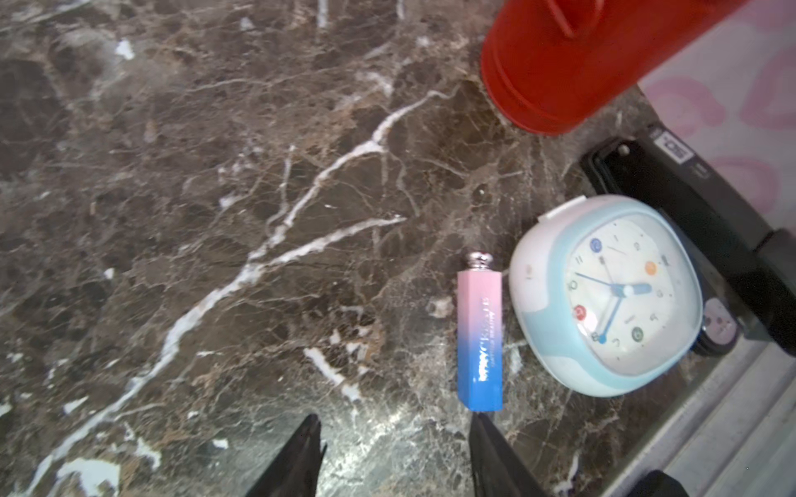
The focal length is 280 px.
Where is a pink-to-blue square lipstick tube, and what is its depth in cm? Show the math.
Location: (479, 334)
Endpoints: (457, 331), (501, 331)
Apparent size = 501 - 457 = 44 px
True size ≈ 2.4 cm
Distance = focal length * true size / apparent size = 280 * 2.4 / 44 = 15.3 cm
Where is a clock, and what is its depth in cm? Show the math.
Location: (606, 295)
Endpoints: (525, 336), (685, 251)
Apparent size = sqrt((685 - 525)^2 + (336 - 251)^2) = 181 px
True size ≈ 10.0 cm
Distance = focal length * true size / apparent size = 280 * 10.0 / 181 = 15.5 cm
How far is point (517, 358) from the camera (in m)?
0.173
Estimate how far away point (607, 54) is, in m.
0.132
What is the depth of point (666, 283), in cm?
16.1
